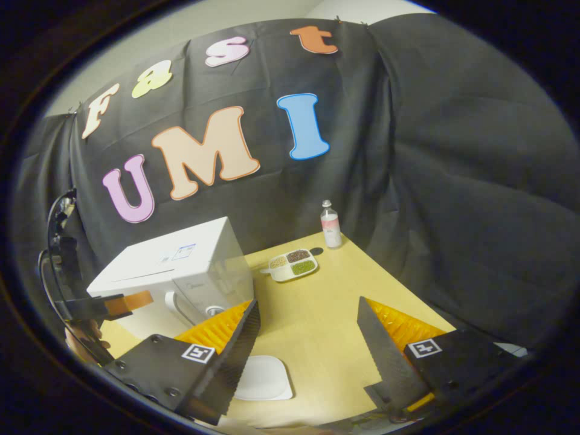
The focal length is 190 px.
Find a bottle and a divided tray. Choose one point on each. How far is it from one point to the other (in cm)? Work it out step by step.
Bottle: at (330, 225), depth ≈ 69.3 cm
Divided tray: at (293, 264), depth ≈ 65.7 cm
Offset in the image plane ≈ 20.7 cm
Depth offset = 69.3 − 65.7 = 3.6 cm
Straight-line distance = √(offset in the image plane² + depth offset²) = √(20.7² + 3.6²) = 21.0 cm
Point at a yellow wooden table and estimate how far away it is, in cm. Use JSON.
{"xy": [328, 302], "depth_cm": 46.5}
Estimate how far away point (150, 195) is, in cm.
60.4
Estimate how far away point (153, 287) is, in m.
0.254
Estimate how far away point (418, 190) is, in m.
0.757
